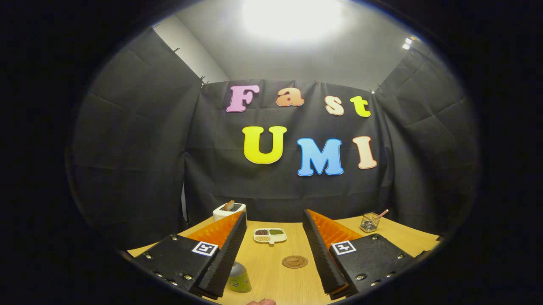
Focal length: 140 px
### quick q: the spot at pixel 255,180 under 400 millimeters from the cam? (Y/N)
N.

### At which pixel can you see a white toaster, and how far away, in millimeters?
229,210, 530 millimeters

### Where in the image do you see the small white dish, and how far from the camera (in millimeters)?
270,235, 532 millimeters

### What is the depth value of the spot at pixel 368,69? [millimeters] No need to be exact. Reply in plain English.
The spot at pixel 368,69 is at a depth of 1279 millimeters.

